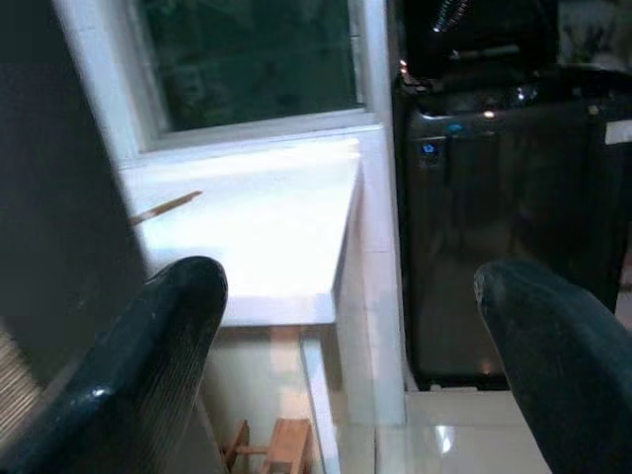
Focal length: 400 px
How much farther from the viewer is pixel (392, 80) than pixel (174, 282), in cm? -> 84.0 cm.
